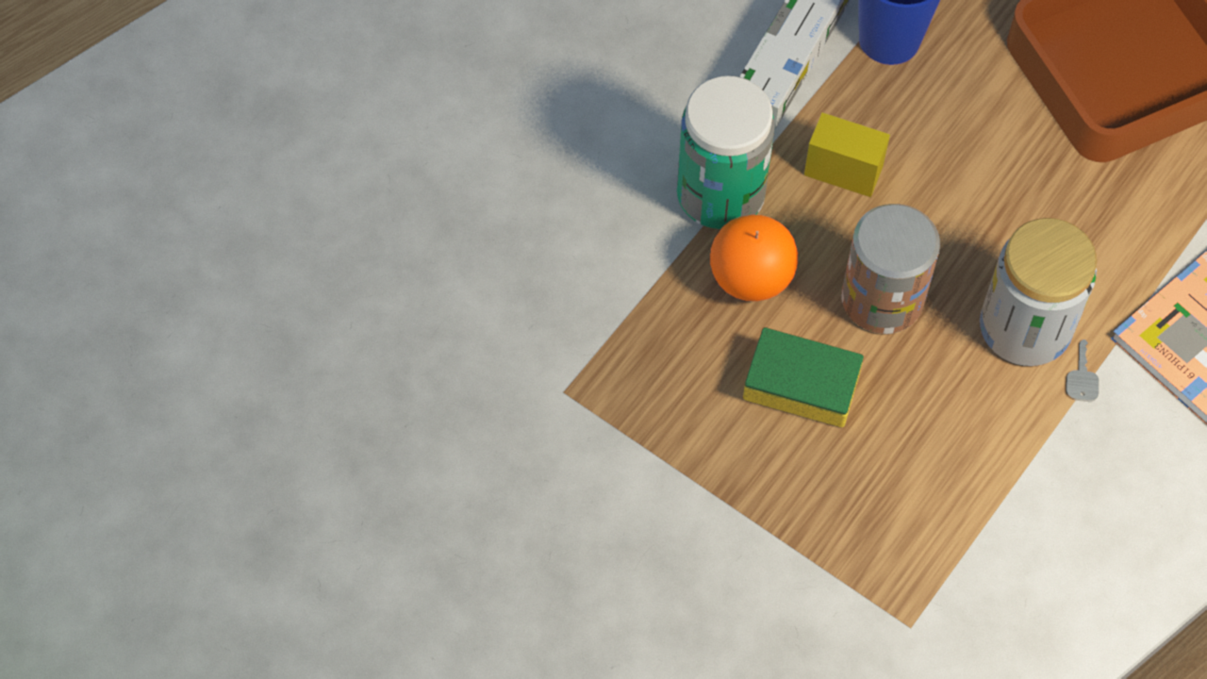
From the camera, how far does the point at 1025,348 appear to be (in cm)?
194.7

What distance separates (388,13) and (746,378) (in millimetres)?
525

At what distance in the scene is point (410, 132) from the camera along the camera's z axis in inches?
82.25

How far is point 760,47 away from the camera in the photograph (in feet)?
6.86

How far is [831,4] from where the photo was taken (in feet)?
6.93

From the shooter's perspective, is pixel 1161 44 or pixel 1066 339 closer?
pixel 1066 339

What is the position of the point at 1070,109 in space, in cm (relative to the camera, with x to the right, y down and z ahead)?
(43.0, -21.1, 206.0)

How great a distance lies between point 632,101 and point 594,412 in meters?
0.33

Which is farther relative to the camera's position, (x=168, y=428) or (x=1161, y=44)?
(x=1161, y=44)

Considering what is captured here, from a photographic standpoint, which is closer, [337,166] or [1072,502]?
[1072,502]

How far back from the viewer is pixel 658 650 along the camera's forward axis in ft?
6.09

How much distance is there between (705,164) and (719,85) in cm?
7.0

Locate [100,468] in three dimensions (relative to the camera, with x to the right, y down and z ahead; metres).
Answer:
(-0.434, 0.111, 1.930)

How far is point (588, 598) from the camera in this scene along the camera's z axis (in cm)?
187.8

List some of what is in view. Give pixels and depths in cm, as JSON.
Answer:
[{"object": "sponge", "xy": [802, 376], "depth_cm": 193.8}, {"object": "jar", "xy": [724, 151], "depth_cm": 192.5}]

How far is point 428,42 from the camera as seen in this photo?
2.14 metres

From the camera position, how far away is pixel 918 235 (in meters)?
1.91

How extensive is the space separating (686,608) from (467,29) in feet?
2.04
